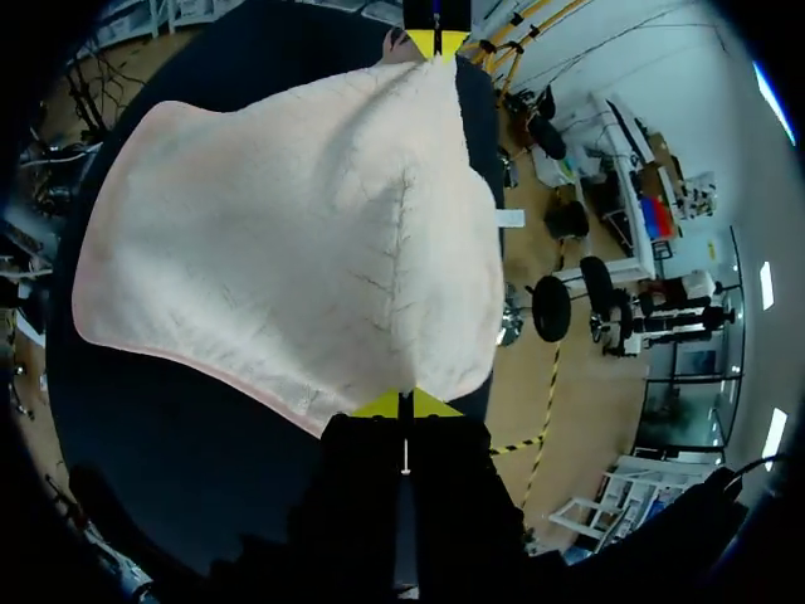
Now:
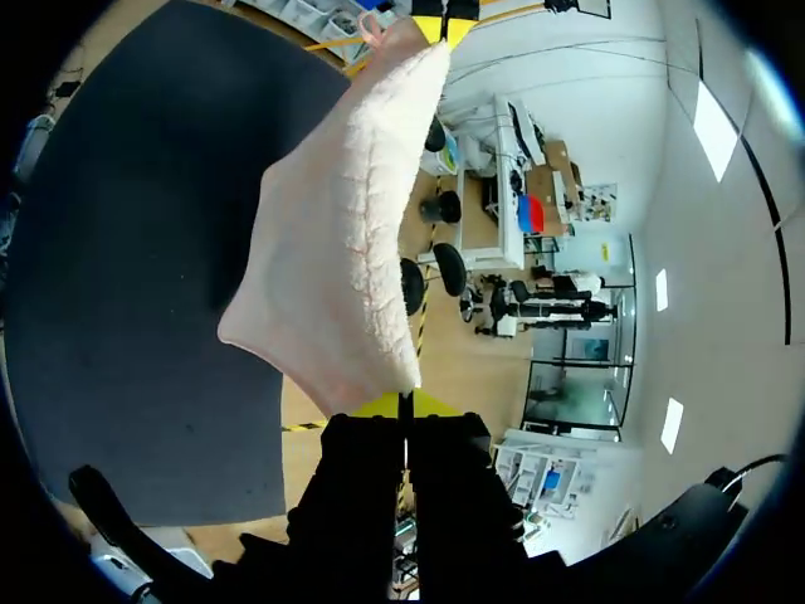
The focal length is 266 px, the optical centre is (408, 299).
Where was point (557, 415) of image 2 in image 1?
[667, 439]
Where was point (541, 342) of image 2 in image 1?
[656, 359]
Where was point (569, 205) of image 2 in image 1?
[680, 203]
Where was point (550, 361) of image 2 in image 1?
[664, 379]
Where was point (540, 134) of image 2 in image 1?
[643, 127]
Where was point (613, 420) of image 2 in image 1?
[717, 441]
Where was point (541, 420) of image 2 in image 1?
[651, 445]
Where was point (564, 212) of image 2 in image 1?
[676, 211]
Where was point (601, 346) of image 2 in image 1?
[709, 358]
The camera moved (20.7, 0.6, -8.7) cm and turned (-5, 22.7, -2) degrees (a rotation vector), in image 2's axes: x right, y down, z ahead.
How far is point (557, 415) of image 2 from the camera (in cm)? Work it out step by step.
Match in image 1: (667, 439)
Lens distortion: too large to triangulate
Depth by eye ≈ 362.7 cm
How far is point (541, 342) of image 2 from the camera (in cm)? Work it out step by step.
Match in image 1: (656, 359)
Lens distortion: too large to triangulate
Depth by eye ≈ 422.5 cm
